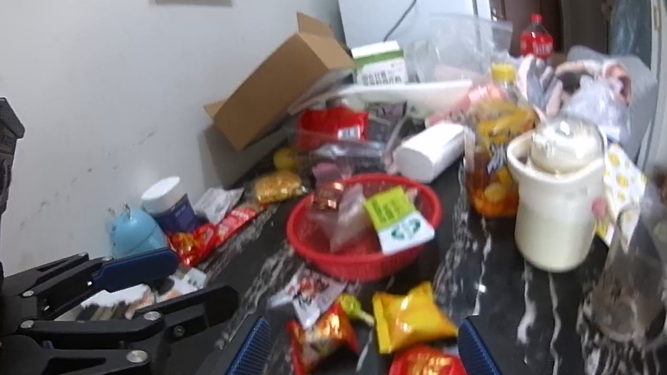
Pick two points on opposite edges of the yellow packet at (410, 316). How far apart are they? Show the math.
Real size ≈ 6.0 cm
Opposite edges: (375, 325), (439, 309)
Size in the image = √((439 - 375)² + (325 - 309)²) = 66 px
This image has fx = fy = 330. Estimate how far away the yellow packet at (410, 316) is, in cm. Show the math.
Depth = focal length × real size / size in the image = 330 × 6.0 / 66 = 30.0 cm
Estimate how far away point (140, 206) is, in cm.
45.5
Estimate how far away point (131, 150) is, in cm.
42.6
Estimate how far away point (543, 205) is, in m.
0.278
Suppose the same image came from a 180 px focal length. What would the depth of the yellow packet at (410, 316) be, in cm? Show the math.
Depth = focal length × real size / size in the image = 180 × 6.0 / 66 = 16.4 cm
